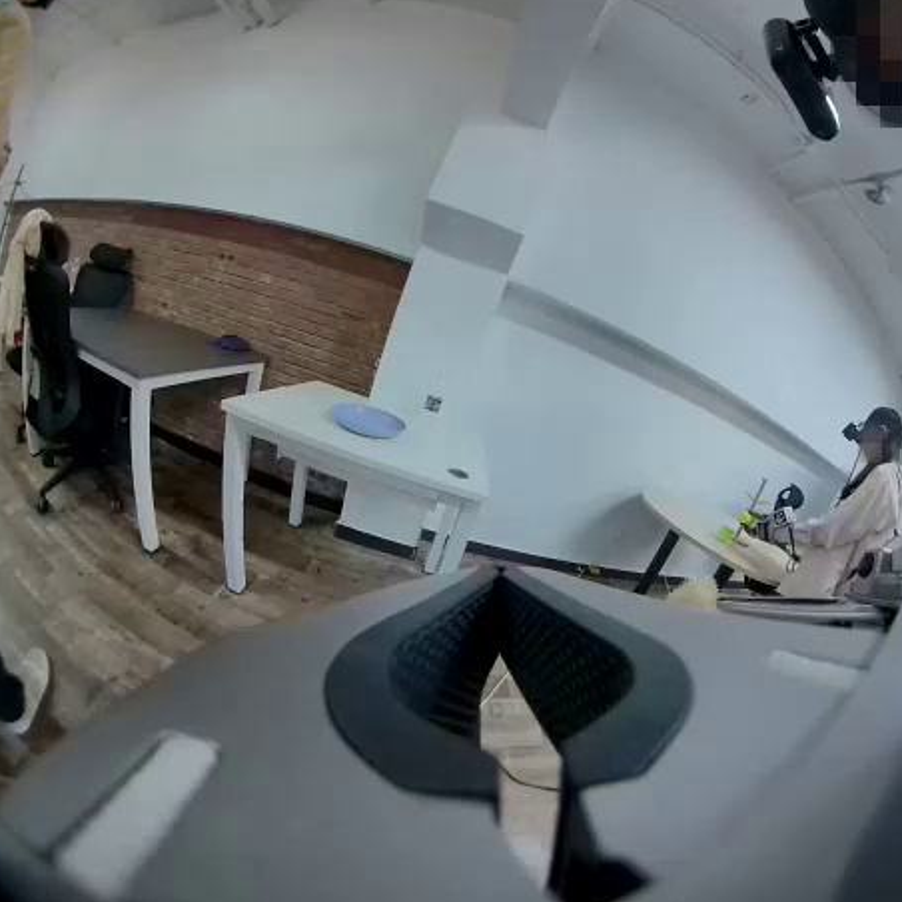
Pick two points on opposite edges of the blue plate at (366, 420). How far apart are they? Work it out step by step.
Physical size: about 23.8 cm
Edge pixels: (333, 414), (403, 428)
Size in pixels = sqrt((403 - 333)^2 + (428 - 414)^2) = 71 px
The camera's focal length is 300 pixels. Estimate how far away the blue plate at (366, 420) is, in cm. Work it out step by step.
Depth = focal length * physical size / size in pixels = 300 * 23.8 / 71 = 100.6 cm
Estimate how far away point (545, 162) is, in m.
1.01
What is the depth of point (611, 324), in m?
1.40
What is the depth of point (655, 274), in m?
1.36
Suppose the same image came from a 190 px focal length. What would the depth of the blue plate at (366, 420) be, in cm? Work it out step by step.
Depth = focal length * physical size / size in pixels = 190 * 23.8 / 71 = 63.7 cm
